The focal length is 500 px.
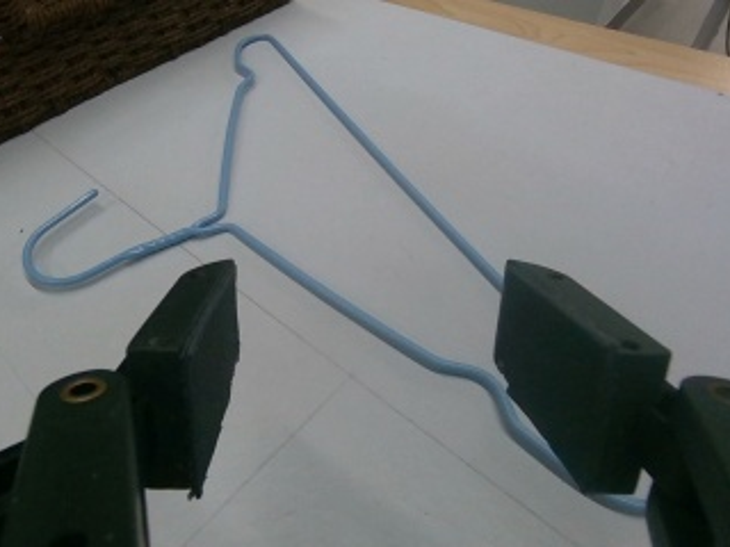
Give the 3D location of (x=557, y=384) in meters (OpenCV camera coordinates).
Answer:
(0.032, 0.019, 0.087)

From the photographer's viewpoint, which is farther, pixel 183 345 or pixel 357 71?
pixel 357 71

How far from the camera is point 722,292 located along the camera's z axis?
0.734ft

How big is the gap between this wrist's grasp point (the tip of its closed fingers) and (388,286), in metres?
0.115

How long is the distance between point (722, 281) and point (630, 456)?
19.0 cm

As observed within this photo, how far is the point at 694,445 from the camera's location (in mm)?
65

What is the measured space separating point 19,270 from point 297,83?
0.705ft

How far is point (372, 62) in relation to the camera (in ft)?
1.192

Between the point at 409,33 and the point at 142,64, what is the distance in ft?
0.677

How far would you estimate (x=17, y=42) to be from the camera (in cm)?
28.7

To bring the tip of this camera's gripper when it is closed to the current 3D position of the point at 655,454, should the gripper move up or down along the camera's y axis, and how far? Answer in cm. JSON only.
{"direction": "down", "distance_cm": 1.9}

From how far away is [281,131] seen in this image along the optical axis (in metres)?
0.309

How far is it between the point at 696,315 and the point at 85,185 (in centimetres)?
31.4

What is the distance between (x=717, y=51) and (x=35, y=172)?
6.383 ft

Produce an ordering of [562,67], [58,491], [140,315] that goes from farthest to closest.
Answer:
1. [562,67]
2. [140,315]
3. [58,491]

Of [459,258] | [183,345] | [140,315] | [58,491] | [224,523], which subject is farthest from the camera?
[459,258]

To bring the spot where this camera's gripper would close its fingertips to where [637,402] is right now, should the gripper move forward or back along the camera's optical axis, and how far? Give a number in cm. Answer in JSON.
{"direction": "back", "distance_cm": 3.7}

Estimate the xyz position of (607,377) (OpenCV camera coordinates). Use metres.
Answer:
(0.035, 0.015, 0.075)

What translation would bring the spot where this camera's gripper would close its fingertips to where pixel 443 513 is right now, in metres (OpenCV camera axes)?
(0.026, 0.072, 0.052)

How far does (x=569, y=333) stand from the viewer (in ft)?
0.273

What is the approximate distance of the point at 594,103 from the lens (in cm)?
32.1

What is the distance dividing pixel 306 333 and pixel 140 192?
0.460ft

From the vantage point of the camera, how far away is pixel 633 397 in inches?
2.96

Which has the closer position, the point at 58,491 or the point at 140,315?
the point at 58,491

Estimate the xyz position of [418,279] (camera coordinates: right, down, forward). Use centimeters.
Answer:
(2.4, 0.3, 23.0)

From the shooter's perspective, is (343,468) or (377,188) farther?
(377,188)

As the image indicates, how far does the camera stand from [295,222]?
25.5 centimetres
